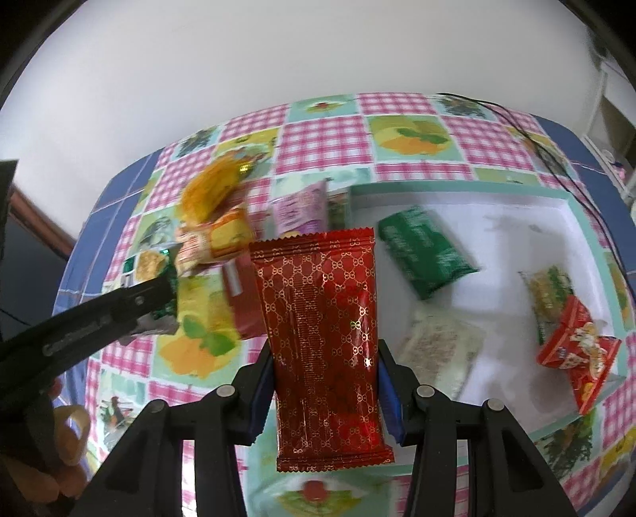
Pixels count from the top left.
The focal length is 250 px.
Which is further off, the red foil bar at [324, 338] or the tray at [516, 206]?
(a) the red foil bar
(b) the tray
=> (b)
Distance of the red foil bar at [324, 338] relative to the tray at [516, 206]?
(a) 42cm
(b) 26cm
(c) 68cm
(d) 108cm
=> (b)
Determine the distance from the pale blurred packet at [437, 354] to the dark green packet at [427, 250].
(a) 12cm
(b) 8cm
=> (b)
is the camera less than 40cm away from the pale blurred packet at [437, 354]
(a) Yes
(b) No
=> (a)
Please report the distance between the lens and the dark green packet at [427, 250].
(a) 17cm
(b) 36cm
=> (a)
